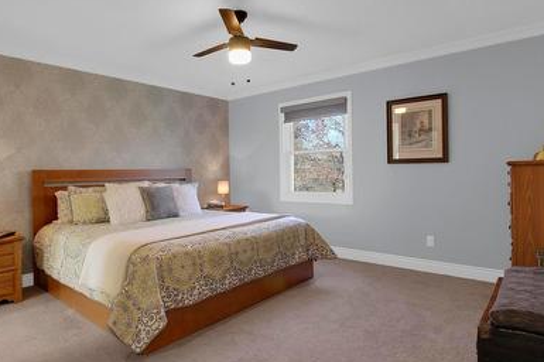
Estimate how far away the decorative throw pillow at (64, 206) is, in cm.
372.9
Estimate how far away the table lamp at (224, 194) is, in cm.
553.9
